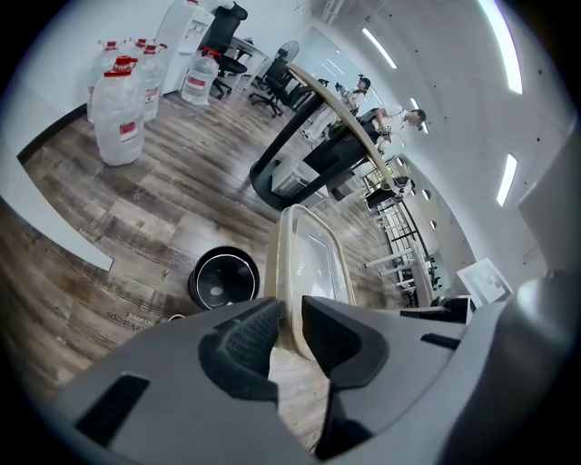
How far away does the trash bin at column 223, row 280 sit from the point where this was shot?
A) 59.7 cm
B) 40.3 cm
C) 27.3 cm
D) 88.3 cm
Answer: A
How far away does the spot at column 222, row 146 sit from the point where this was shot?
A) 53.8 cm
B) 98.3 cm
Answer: B
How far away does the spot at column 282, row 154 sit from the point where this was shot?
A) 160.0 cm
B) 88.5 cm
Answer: A
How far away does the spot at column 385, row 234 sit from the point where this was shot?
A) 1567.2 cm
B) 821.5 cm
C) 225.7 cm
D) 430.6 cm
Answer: D
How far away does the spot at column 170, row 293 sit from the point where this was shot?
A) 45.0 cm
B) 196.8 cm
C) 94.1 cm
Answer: A
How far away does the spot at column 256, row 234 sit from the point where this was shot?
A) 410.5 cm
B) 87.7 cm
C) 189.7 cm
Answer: B
